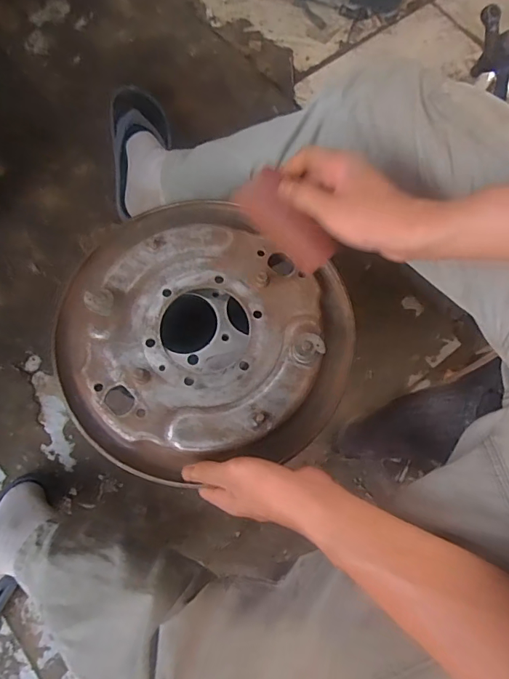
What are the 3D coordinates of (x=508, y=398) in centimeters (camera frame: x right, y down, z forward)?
(21.3, 5.0, 37.2)

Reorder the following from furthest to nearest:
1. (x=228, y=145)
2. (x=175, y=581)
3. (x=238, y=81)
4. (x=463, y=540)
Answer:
1. (x=238, y=81)
2. (x=228, y=145)
3. (x=175, y=581)
4. (x=463, y=540)

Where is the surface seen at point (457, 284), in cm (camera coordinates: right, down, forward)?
(19.7, -5.3, 43.1)

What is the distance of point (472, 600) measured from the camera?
257mm

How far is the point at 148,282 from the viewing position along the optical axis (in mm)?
469

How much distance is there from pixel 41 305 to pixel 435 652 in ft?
2.315

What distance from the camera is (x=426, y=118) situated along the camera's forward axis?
1.433ft

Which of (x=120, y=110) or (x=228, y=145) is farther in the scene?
(x=120, y=110)

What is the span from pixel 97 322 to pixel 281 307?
0.621 ft

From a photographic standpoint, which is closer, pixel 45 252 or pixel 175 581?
pixel 175 581

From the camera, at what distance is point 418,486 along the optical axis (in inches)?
14.06

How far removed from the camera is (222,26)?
0.930m

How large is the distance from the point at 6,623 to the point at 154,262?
21.56 inches

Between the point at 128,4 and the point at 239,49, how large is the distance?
0.244 m

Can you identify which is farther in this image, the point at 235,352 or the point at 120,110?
the point at 120,110

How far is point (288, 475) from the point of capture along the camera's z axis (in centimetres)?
35.8

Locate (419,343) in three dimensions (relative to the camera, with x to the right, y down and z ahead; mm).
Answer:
(275, 7, 739)

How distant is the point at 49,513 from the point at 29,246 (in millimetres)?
448

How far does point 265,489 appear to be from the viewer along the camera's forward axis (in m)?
0.350

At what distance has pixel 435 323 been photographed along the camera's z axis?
746mm

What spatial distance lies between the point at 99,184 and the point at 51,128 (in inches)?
6.96

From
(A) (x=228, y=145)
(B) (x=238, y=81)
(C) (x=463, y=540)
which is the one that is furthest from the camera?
(B) (x=238, y=81)

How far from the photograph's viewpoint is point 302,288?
472 mm
